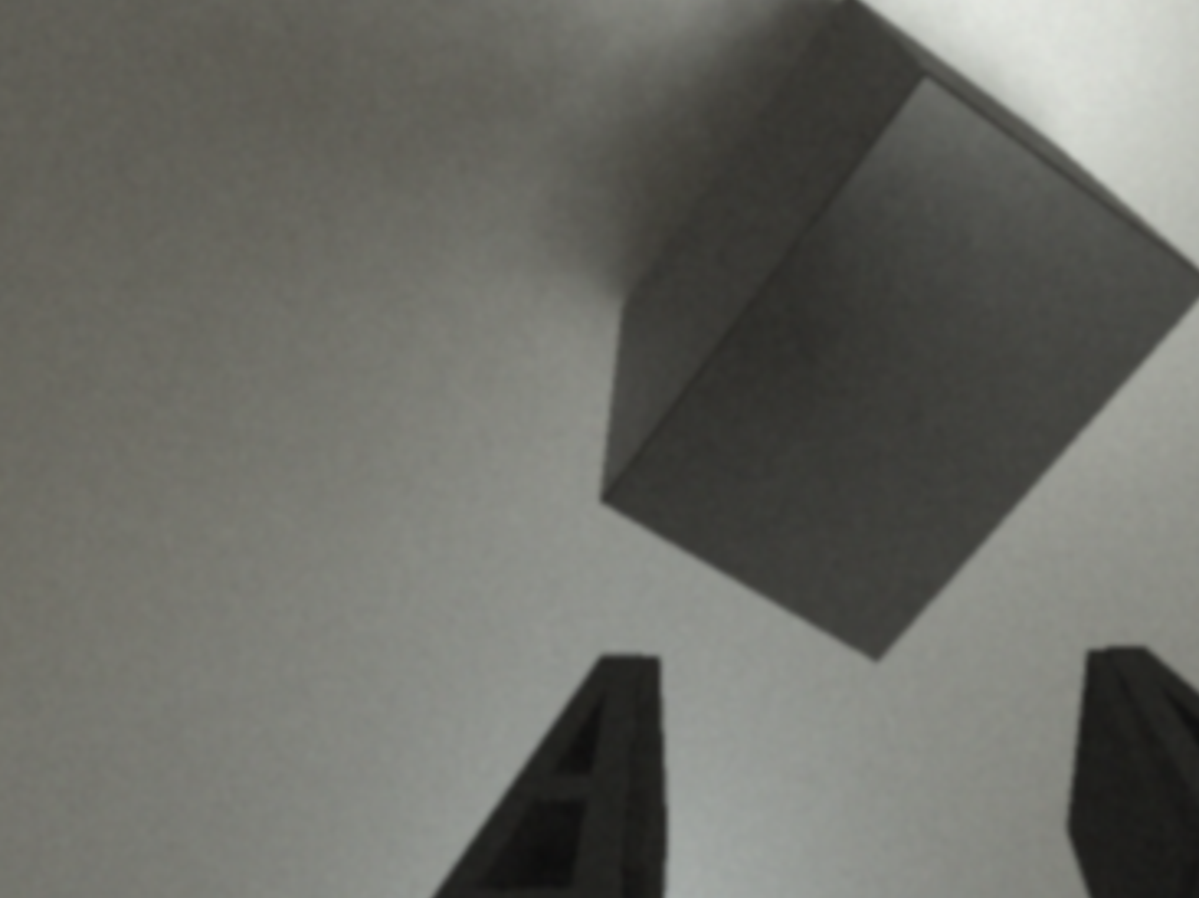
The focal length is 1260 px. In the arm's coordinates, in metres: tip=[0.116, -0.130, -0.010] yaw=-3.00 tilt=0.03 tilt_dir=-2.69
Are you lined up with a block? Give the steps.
Block: pixel (876, 335)
Going straight down, the gripper lands at: (800, 405)
Gap right in the image ≈ 0.009 m
Gap up in the image ≈ 0.009 m
Image right, in the arm's axes = (cos(yaw), sin(yaw)) = (cos(-3.00), sin(-3.00)) = (-0.990, -0.141)
Image up, in the arm's axes = (-sin(yaw), cos(yaw)) = (0.141, -0.990)
Move = gap right * image right + gap up * image up = 0.009 * (-0.990, -0.141) + 0.009 * (0.141, -0.990) = (-0.008, -0.010) m
Goal = tip + move = (0.116, -0.130) + (-0.008, -0.010) = (0.108, -0.140) m
Length of the move = sqrt((-0.008)^2 + (-0.010)^2) = 0.013 m
Lined up (within 0.02 m)? 0.013 < 0.02, so yes
